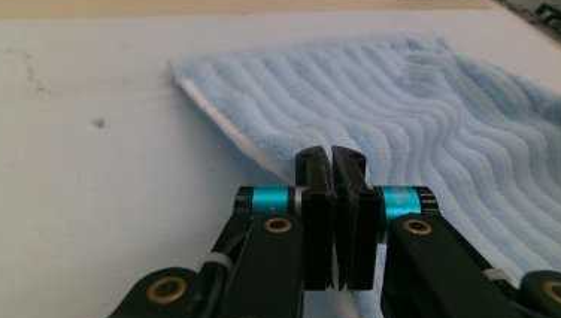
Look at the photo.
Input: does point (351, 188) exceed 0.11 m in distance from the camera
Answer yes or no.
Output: no
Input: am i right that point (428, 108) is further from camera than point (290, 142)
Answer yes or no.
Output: yes
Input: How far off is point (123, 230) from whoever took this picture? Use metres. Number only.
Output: 0.129
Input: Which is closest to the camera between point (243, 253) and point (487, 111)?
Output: point (243, 253)
